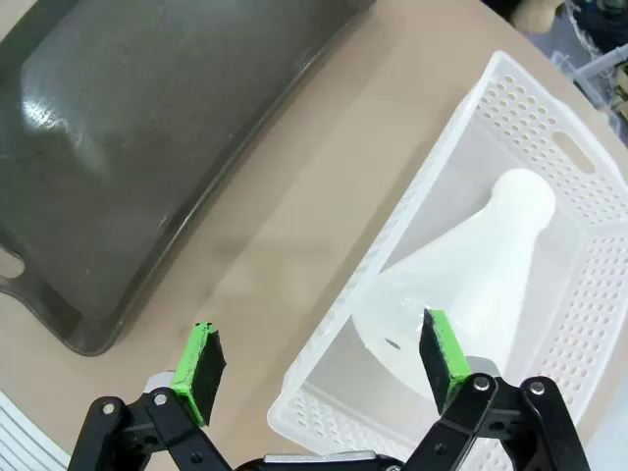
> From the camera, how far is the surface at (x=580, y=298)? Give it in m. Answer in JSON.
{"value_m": 0.262}
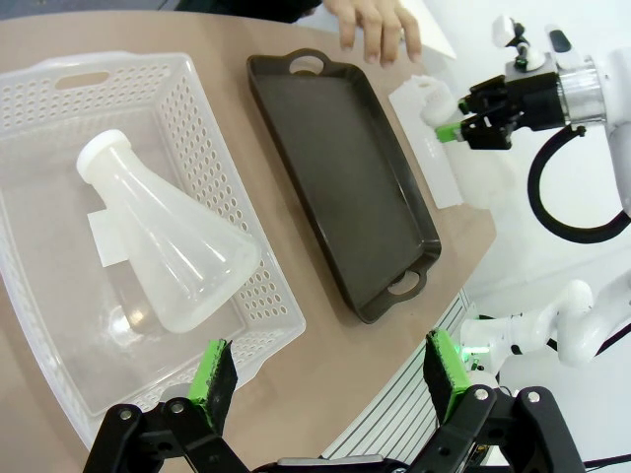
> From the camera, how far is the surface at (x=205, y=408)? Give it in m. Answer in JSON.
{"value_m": 0.093}
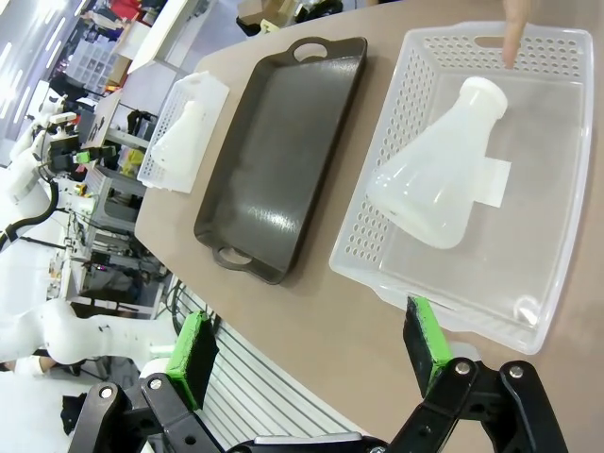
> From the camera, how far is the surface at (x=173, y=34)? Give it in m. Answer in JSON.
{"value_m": 1.571}
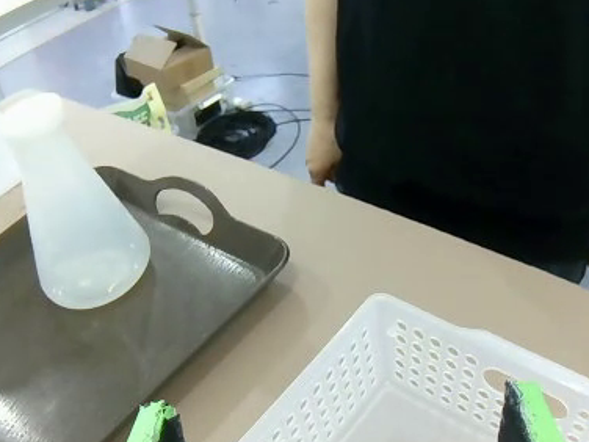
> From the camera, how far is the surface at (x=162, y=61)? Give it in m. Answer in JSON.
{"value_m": 2.143}
